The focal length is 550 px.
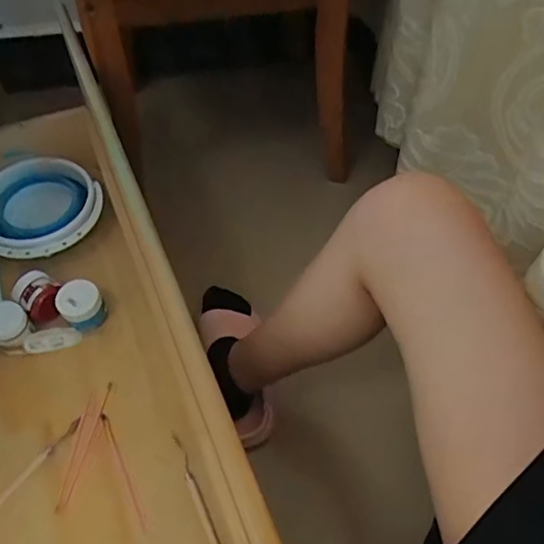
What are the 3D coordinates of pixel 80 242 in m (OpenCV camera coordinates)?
(-0.300, -0.046, 0.859)

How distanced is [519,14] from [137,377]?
645 mm

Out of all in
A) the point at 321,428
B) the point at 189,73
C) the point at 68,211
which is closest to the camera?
the point at 321,428

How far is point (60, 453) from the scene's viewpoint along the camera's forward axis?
72.0 cm

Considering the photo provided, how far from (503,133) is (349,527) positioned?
0.567 metres

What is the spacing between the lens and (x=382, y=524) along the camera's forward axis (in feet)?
2.501

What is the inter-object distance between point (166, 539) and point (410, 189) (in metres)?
0.508

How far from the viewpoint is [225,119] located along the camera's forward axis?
1.261m

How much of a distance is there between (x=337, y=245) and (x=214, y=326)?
358 mm

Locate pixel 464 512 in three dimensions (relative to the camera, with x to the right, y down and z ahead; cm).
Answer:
(16.2, 20.2, 46.0)

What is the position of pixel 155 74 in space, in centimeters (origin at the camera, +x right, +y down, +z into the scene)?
(-25.8, -43.8, 121.5)

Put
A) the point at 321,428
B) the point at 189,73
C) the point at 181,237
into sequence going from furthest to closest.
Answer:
the point at 181,237
the point at 189,73
the point at 321,428

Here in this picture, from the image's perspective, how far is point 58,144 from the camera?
929 millimetres

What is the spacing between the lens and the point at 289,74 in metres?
1.052

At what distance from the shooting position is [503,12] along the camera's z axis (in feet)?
1.888

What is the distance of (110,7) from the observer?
694 mm

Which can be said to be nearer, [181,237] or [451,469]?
[451,469]

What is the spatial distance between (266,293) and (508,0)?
983mm

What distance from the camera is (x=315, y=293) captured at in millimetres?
579

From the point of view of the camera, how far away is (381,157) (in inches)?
37.65

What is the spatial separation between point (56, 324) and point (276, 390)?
33.7 cm

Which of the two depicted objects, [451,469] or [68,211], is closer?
[451,469]

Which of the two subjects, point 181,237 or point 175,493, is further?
point 181,237
